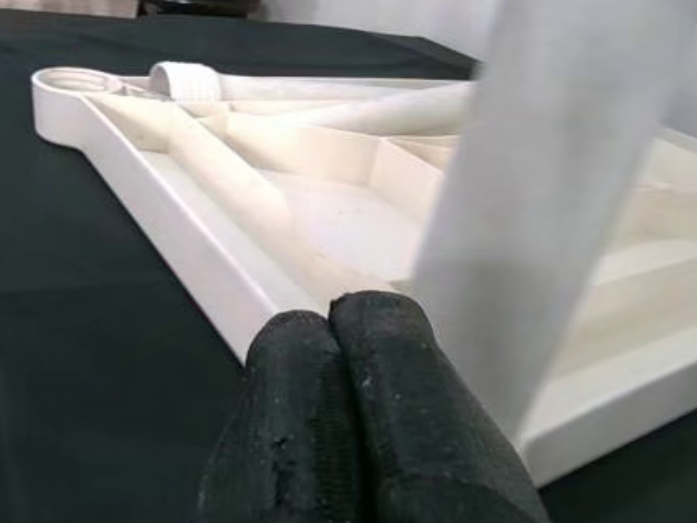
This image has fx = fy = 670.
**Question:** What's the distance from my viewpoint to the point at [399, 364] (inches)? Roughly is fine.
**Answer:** Roughly 3 inches

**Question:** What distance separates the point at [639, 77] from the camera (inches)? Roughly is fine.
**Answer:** Roughly 5 inches

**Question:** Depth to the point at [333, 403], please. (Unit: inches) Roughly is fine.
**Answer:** Roughly 3 inches

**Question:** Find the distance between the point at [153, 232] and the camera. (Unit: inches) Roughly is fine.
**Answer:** Roughly 11 inches

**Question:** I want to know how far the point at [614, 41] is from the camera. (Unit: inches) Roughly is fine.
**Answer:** Roughly 5 inches

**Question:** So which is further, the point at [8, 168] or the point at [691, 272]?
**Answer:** The point at [8, 168]

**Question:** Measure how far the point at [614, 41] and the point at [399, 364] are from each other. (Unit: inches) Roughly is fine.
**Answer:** Roughly 3 inches

